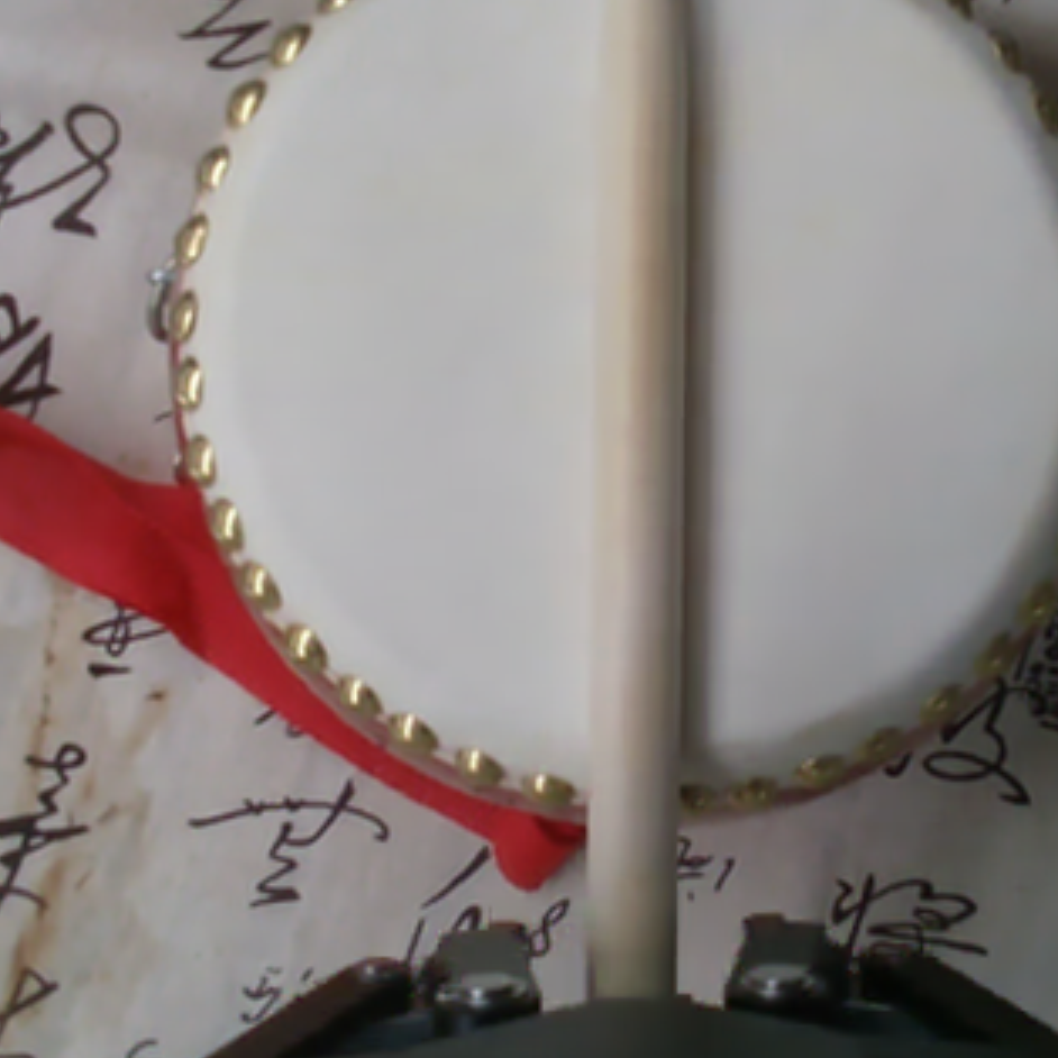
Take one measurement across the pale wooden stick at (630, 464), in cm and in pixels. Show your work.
True size ≈ 1.4 cm
Opposite edges: (598, 464), (683, 465)
Size in pixels = √((683 - 598)² + (465 - 464)²) = 85 px
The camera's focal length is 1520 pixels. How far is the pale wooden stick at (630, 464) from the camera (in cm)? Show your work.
Distance = focal length × true size / size in pixels = 1520 × 1.4 / 85 = 25.0 cm
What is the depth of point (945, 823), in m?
0.366
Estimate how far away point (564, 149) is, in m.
0.247
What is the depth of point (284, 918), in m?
0.358
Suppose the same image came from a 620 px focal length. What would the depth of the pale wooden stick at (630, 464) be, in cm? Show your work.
Distance = focal length × true size / size in pixels = 620 × 1.4 / 85 = 10.2 cm
